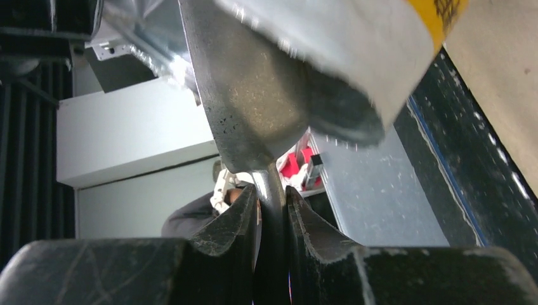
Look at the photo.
the metal scoop located at (x=251, y=79) observed depth ... 4 inches
